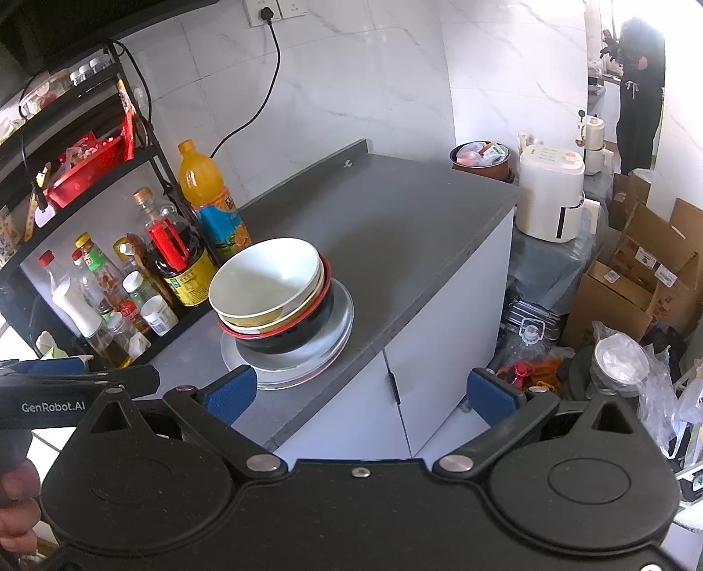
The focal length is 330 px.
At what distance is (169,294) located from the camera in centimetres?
54.1

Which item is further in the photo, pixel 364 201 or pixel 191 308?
pixel 364 201

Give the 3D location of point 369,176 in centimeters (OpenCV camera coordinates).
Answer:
(1.9, -29.5, 81.7)

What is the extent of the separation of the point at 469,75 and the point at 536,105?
291 mm

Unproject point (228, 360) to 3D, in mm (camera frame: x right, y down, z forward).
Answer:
(-184, 97, 417)

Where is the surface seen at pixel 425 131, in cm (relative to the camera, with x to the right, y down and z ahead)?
(23.8, -59.7, 112.0)

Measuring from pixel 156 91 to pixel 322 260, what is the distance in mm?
519

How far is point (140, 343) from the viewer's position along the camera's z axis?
0.484 m

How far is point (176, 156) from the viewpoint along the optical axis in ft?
1.896

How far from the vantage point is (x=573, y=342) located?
973mm

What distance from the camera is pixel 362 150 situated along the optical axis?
3.049 feet

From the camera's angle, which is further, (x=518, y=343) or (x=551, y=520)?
(x=518, y=343)

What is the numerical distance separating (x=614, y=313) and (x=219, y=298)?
1019mm

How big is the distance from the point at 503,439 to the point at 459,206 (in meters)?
0.635

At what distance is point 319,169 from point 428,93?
0.582 metres

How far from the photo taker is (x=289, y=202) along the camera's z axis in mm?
804

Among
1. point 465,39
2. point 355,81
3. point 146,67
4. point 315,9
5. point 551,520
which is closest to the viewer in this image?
point 551,520

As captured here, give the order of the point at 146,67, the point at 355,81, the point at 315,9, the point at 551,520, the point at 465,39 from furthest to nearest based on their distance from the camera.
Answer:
the point at 465,39 > the point at 355,81 > the point at 315,9 > the point at 146,67 > the point at 551,520

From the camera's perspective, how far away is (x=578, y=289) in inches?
33.25

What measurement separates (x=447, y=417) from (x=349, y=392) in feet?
2.128

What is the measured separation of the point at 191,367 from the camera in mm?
475

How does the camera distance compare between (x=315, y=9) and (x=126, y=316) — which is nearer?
(x=126, y=316)

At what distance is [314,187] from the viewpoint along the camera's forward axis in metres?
0.836
